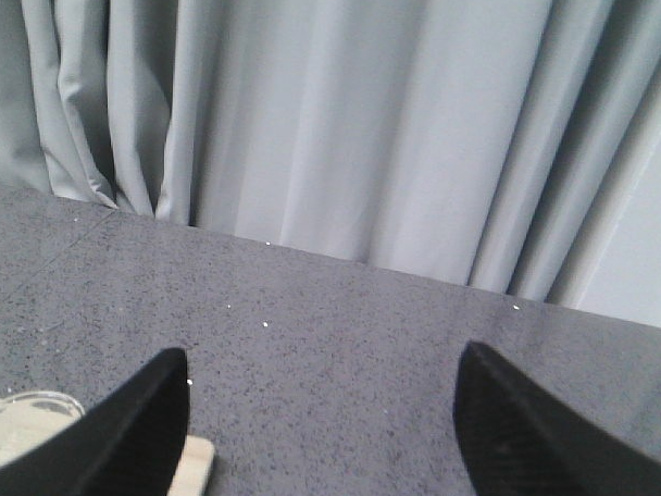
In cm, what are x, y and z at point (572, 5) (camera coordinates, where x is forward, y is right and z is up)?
(50.4, 22.9, 22.9)

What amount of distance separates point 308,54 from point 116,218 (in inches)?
11.30

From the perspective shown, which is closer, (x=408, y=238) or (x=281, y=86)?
(x=281, y=86)

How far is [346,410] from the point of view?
0.414 metres

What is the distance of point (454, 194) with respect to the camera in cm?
59.5

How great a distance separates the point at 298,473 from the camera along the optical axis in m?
0.354

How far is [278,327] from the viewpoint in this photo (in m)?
0.491

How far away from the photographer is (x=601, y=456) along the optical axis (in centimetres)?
7.3

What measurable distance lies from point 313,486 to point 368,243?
0.345 m

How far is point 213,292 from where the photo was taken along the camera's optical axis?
52.3cm

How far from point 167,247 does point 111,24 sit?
0.232 metres

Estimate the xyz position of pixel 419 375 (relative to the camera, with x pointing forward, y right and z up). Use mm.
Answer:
(470, 78, -112)

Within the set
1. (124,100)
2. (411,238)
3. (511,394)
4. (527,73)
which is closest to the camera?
(511,394)

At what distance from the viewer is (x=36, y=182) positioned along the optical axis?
63.9 cm

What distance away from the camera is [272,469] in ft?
1.158

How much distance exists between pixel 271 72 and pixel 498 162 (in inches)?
10.34

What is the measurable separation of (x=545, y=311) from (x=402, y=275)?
0.167 meters

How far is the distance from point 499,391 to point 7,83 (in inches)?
25.69

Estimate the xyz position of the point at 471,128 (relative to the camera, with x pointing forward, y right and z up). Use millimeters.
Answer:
(560, 148, 125)

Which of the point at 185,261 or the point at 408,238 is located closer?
the point at 185,261

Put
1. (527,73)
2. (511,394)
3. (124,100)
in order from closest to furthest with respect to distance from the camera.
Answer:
(511,394), (527,73), (124,100)

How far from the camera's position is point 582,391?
1.627ft

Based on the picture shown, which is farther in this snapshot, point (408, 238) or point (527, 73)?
point (408, 238)
